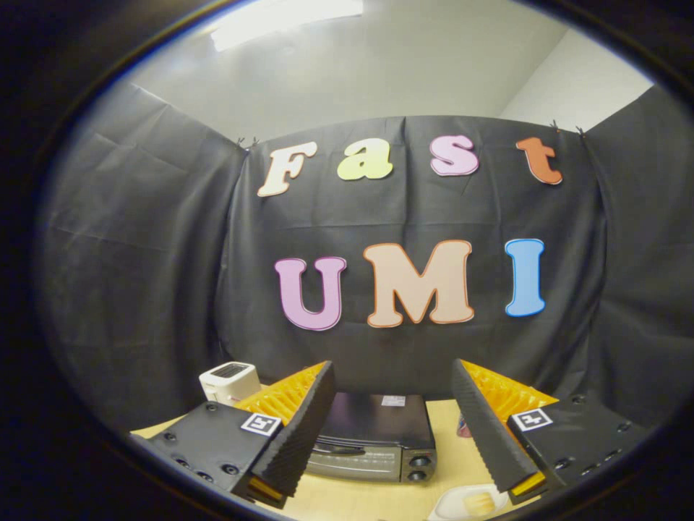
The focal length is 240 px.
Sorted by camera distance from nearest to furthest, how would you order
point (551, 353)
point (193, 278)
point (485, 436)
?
1. point (485, 436)
2. point (551, 353)
3. point (193, 278)

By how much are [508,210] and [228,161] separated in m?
1.333

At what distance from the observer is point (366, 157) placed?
878mm

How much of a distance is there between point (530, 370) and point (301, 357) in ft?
2.835

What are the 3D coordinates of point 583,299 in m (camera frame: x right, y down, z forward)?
(0.839, 0.155, 0.518)

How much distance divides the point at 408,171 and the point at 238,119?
116.6 centimetres

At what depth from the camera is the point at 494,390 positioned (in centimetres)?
7.9

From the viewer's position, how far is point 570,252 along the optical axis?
1.822 ft

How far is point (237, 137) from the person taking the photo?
1.163m

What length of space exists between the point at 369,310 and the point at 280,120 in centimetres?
135.7

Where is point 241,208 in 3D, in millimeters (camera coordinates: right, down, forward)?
(-519, -287, 1042)

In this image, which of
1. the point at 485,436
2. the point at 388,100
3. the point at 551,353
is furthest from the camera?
the point at 388,100

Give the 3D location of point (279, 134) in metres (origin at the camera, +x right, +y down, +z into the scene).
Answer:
(-0.448, -0.847, 1.188)

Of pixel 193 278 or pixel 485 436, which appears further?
pixel 193 278

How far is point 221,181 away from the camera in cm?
102.2

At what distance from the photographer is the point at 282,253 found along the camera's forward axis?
35.94 inches

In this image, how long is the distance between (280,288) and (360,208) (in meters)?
0.454

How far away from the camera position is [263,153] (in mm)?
1104

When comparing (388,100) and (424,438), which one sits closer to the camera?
(424,438)

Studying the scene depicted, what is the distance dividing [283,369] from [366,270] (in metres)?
0.578

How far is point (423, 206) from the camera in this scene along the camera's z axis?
0.755m

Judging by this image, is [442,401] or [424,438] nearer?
[424,438]

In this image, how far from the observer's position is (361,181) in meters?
0.858
